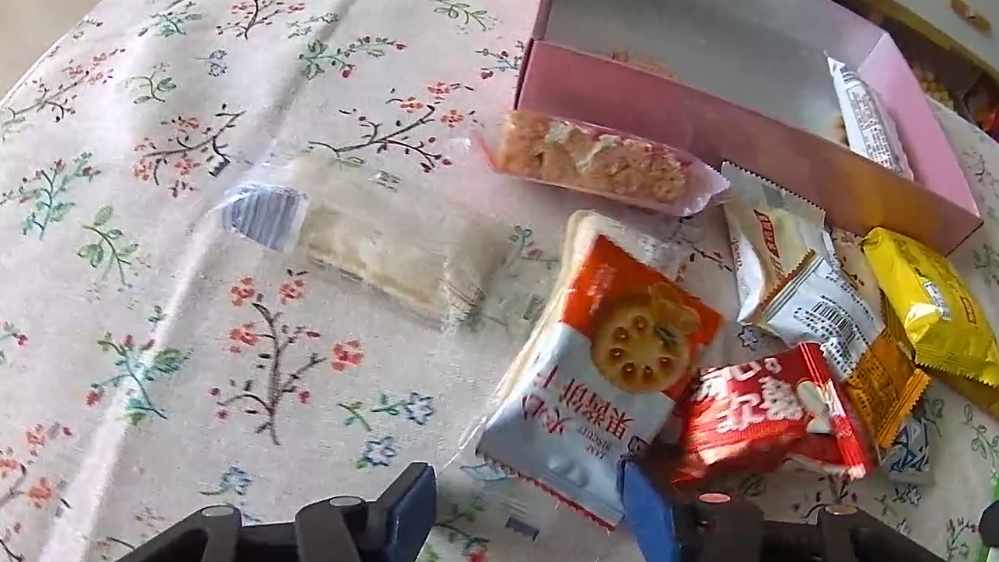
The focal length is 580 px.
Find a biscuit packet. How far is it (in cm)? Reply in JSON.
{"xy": [609, 370], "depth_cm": 15.8}
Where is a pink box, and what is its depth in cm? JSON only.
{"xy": [721, 45], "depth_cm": 31.8}
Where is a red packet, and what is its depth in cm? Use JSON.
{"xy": [757, 416], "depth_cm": 16.5}
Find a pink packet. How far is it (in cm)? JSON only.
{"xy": [539, 148], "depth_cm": 19.5}
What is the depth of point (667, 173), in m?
0.20
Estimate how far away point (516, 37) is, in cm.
27.6
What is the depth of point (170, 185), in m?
0.19
